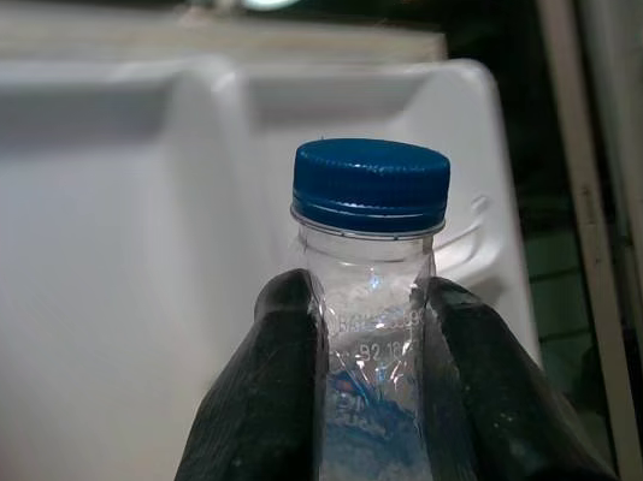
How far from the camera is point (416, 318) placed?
8.9cm

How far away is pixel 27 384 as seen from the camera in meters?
0.172

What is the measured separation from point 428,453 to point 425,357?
0.018 m

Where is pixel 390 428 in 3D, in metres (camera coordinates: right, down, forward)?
(0.013, 0.035, 0.090)

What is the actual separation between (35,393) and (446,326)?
0.522ft

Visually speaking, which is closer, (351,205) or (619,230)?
(351,205)

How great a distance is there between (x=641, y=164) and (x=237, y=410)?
1.003 m

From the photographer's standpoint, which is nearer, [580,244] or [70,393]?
[70,393]

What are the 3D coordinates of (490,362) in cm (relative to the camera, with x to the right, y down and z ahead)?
(2.3, 1.7, 6.6)

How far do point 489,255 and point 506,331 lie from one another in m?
0.203

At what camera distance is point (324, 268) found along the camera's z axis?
92 millimetres

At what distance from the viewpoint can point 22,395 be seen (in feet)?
0.561

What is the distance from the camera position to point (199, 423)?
63 millimetres

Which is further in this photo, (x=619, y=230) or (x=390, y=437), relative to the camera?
(x=619, y=230)

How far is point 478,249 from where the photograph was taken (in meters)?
0.270

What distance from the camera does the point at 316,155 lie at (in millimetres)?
85

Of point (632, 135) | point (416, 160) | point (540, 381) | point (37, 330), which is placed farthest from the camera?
point (632, 135)

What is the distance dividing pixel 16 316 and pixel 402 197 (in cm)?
15.1

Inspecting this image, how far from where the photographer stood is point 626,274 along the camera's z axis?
888 millimetres

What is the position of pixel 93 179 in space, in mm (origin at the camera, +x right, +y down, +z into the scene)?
(-85, -23, 184)

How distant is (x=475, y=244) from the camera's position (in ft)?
0.886

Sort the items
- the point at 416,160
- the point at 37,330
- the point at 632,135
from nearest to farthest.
1. the point at 416,160
2. the point at 37,330
3. the point at 632,135

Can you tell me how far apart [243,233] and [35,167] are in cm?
7.5
